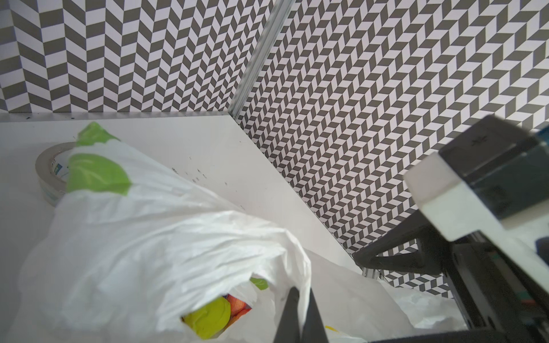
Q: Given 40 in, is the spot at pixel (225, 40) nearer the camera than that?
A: yes
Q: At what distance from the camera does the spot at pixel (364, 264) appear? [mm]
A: roughly 191 mm
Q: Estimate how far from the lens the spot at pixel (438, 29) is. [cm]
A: roughly 43.7 cm
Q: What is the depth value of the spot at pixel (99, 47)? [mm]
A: roughly 341 mm
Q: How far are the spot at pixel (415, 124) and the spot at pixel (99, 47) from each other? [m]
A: roughly 0.702 m
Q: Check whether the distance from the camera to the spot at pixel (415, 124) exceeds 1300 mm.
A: no
